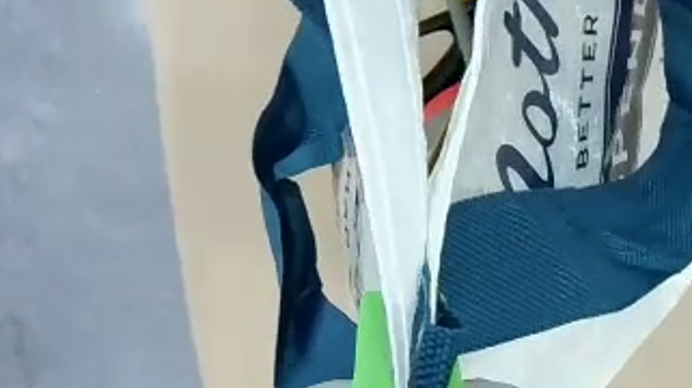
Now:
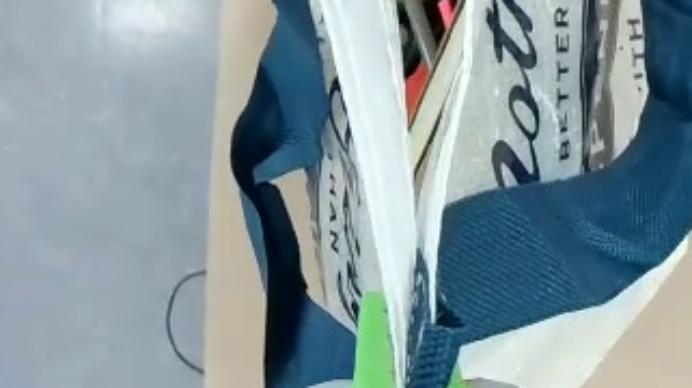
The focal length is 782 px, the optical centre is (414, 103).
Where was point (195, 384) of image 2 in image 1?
hidden
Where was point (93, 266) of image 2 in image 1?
[148, 239]
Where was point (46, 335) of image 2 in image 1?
[116, 309]
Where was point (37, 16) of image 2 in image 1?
[65, 26]
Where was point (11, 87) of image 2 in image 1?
[53, 92]
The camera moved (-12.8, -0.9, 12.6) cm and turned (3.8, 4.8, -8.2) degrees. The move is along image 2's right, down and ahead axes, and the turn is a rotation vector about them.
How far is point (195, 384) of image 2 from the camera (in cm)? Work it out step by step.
In image 1: hidden, so can't triangulate
Depth by eye ≈ 140.0 cm
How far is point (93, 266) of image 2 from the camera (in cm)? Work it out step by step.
In image 1: (148, 239)
Lens distortion: too large to triangulate
Depth by eye ≈ 139.1 cm
